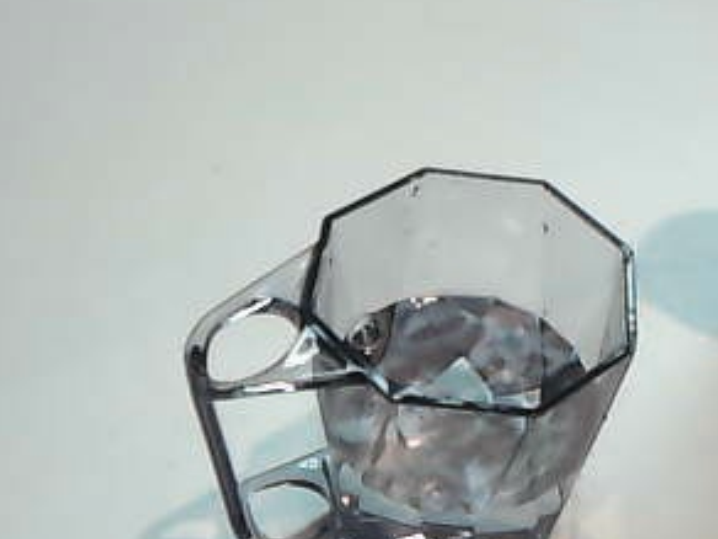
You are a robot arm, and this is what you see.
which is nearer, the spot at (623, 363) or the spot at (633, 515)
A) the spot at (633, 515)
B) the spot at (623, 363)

B

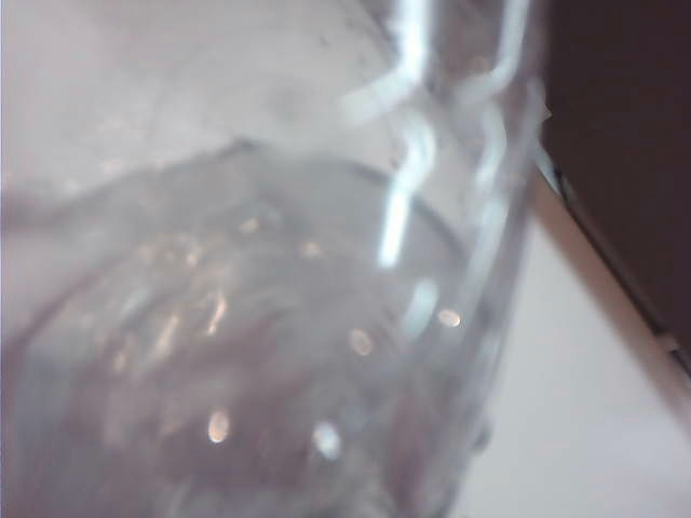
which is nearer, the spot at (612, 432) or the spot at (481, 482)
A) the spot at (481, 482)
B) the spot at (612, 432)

A

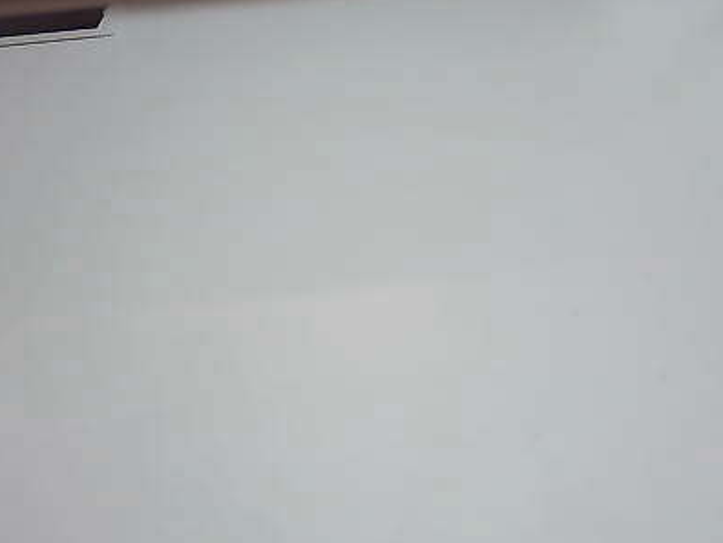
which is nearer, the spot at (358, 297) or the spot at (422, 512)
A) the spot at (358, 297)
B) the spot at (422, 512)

B

